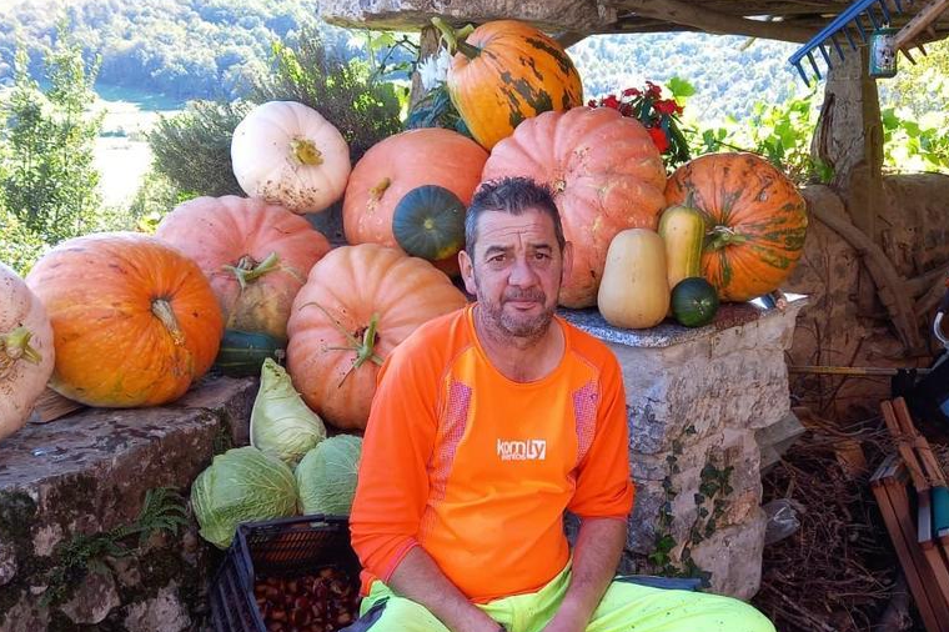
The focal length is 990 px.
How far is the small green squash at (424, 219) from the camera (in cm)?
390.4
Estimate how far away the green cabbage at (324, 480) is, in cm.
318.8
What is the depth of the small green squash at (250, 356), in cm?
370.1
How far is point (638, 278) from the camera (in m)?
3.408
